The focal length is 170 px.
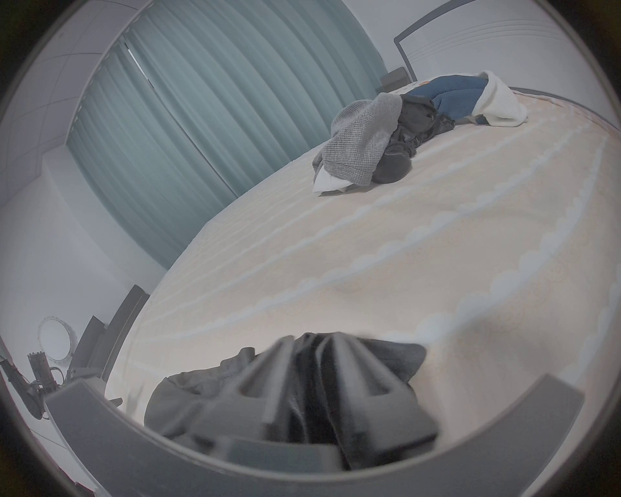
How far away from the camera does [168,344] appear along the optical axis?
231mm

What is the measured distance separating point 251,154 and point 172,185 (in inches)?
34.22

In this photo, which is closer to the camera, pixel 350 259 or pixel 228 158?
pixel 350 259

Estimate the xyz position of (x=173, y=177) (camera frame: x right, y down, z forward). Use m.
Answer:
(-1.313, -0.687, 1.252)

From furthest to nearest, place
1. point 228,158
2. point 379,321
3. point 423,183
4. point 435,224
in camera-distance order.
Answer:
1. point 228,158
2. point 423,183
3. point 435,224
4. point 379,321

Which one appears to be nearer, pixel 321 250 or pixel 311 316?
pixel 311 316

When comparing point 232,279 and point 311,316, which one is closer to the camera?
point 311,316

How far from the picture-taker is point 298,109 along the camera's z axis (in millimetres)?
1072

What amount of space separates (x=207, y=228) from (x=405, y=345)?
1.218 metres

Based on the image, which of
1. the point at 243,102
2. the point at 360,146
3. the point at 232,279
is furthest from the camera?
the point at 243,102

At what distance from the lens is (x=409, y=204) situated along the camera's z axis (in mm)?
164

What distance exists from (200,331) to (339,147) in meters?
0.334

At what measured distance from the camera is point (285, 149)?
1251mm

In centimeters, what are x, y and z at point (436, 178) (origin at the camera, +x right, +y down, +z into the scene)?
(15.6, -8.7, 16.8)

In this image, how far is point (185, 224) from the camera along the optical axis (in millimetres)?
1557

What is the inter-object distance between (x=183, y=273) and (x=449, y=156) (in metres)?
0.779

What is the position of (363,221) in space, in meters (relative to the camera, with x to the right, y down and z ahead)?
(0.061, -0.031, 0.187)

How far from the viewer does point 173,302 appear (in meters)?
0.376

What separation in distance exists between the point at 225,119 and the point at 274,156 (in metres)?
0.525

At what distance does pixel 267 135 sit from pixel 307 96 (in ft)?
1.447

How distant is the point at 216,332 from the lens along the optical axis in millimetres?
184

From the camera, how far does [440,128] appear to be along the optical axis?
243mm

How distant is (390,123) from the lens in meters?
0.211
